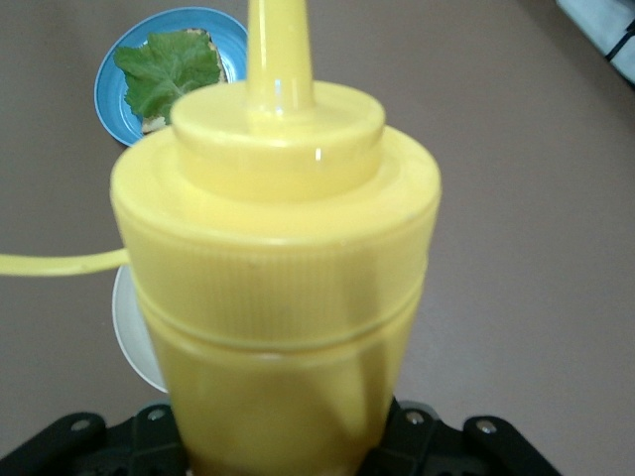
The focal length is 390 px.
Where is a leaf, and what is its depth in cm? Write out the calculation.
Pixel: (175, 63)
Opposite edges: (128, 87), (216, 62)
Size in pixels = √((216 - 128)² + (87 - 62)²) = 91 px
Real size ≈ 10.4 cm
Distance = focal length × real size / size in pixels = 390 × 10.4 / 91 = 44.6 cm
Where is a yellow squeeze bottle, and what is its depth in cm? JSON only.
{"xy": [276, 213], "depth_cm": 6.8}
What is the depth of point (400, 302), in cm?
24.3
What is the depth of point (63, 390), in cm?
37.7
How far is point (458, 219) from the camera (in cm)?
38.0
